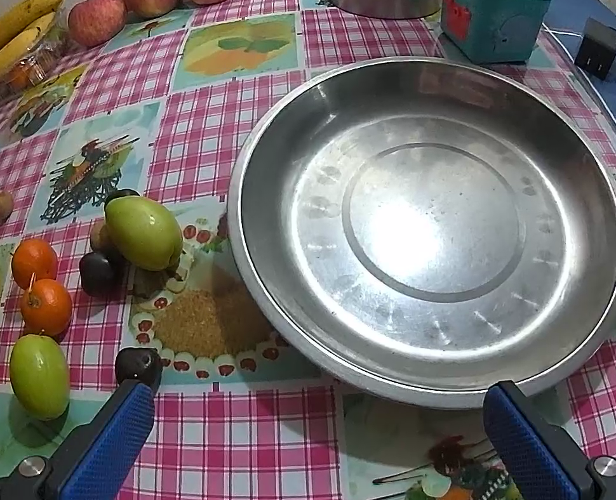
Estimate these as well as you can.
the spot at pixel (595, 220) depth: 19.1 centimetres
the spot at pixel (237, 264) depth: 18.6 centimetres
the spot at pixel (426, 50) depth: 30.8 centimetres
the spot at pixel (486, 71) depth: 23.9 centimetres
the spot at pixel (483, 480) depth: 14.5 centimetres
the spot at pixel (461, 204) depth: 22.7 centimetres
